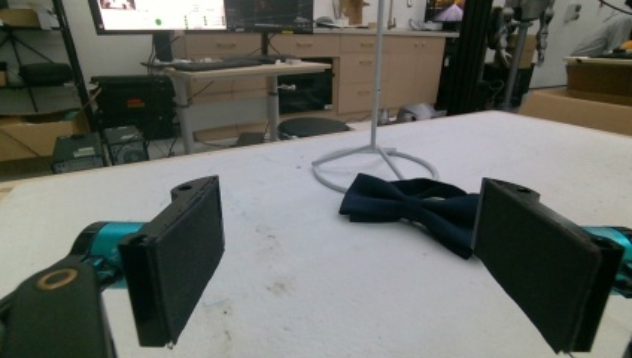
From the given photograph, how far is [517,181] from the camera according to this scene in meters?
0.349

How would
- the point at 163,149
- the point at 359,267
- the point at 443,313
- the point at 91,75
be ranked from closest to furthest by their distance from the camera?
the point at 443,313 < the point at 359,267 < the point at 163,149 < the point at 91,75

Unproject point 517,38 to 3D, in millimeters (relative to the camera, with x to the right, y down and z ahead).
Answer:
(2001, -1399, 3183)

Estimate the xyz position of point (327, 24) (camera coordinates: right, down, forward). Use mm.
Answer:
(97, -1360, 2841)

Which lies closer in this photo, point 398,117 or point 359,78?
point 398,117

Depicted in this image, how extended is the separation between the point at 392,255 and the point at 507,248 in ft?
0.487

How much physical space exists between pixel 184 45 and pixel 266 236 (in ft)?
7.903

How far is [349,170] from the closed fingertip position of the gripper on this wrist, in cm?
25.9

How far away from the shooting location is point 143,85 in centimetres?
238.7

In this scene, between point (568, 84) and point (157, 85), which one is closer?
point (568, 84)

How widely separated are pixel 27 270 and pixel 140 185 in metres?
0.131

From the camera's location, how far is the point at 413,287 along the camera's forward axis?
199mm

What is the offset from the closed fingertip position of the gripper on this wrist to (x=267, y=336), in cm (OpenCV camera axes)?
(-3.4, 7.3, 5.1)

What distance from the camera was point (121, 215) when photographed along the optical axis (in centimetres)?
27.2

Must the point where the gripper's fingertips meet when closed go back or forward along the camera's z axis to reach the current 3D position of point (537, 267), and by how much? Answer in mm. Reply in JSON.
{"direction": "back", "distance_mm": 41}

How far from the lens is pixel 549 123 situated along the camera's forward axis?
58.9 centimetres

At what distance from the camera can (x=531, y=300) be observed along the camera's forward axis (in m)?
0.075

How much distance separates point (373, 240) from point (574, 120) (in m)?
1.729

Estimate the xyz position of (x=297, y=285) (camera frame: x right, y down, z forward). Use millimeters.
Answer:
(-12, 66, 199)

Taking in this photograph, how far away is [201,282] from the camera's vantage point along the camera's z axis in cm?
8.2

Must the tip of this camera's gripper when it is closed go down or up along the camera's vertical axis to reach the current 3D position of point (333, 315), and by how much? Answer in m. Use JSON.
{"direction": "down", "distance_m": 0.068}

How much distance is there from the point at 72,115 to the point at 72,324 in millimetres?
2519

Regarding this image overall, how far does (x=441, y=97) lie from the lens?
3531 mm

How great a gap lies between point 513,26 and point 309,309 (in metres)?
3.960

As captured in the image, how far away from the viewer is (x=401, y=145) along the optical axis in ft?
1.495

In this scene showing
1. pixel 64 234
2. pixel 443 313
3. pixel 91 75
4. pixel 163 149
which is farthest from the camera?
pixel 91 75

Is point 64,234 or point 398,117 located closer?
point 64,234
